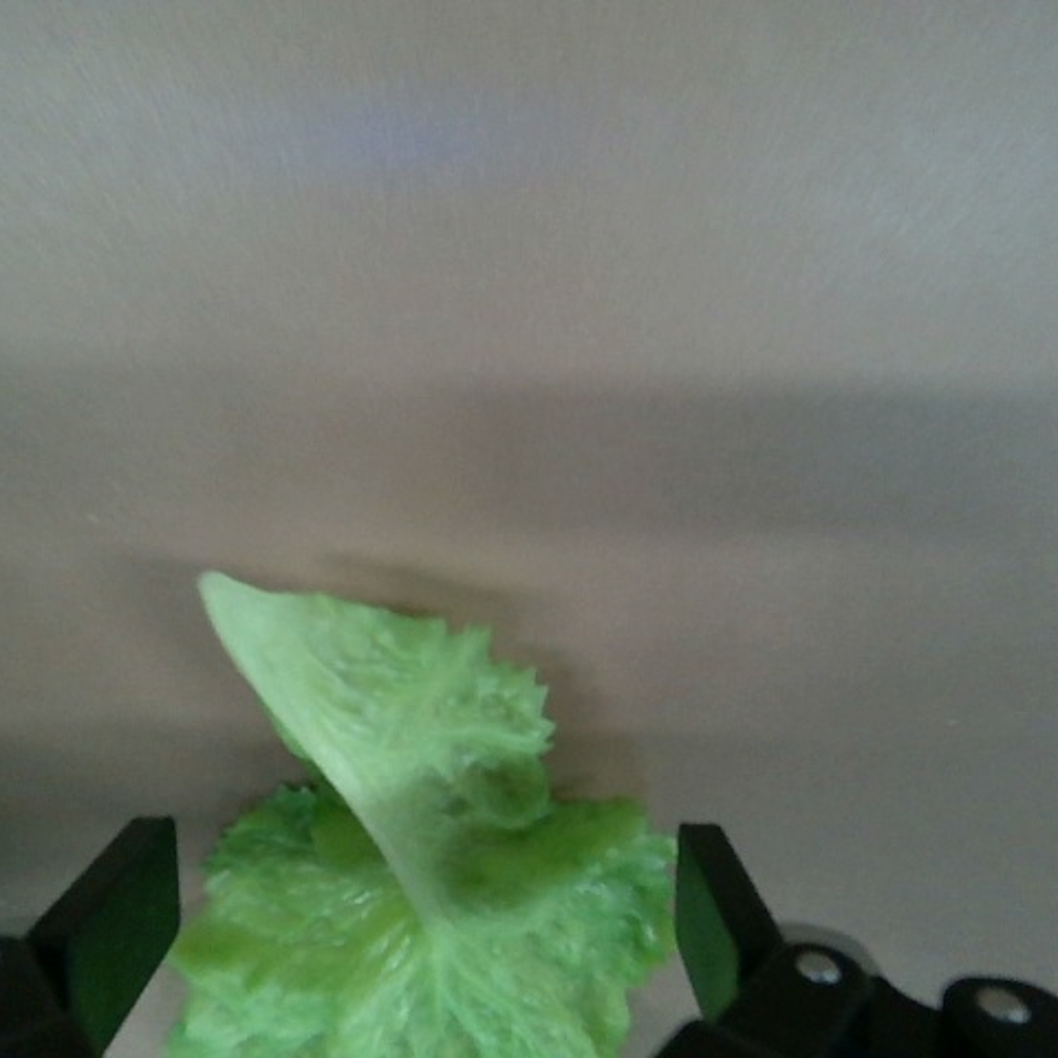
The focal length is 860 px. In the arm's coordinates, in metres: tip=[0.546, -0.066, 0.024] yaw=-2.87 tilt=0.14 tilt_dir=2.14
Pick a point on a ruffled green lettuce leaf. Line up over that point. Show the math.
Ruffled green lettuce leaf: pixel (419, 884)
Spot straight below the gripper: (434, 842)
Gap right in the picture ≈ -0.003 m
Gap up in the picture ≈ -0.008 m
Picture right, in the arm's axes = (cos(yaw), sin(yaw)) = (cos(-2.87), sin(-2.87)) = (-0.963, -0.268)
Picture up, in the arm's axes = (-sin(yaw), cos(yaw)) = (0.268, -0.963)
Move = gap right * picture right + gap up * picture up = -0.003 * (-0.963, -0.268) + (-0.008) * (0.268, -0.963) = (0.001, 0.009) m
New position = tip + move = (0.546, -0.066) + (0.001, 0.009) = (0.547, -0.057) m
Length of the move = sqrt(0.001^2 + 0.009^2) = 0.009 m
Lined up to begin with (within 0.02 m)? 0.009 < 0.02, so yes
